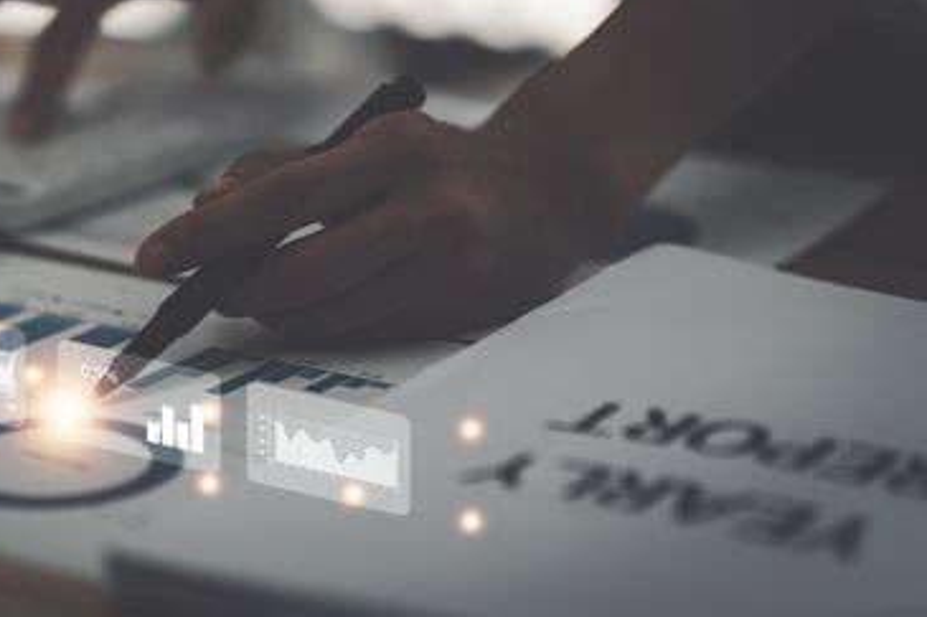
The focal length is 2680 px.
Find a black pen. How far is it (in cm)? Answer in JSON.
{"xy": [242, 257], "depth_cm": 85.9}
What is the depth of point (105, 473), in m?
0.774
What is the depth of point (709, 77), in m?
0.943
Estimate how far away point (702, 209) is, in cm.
100.7
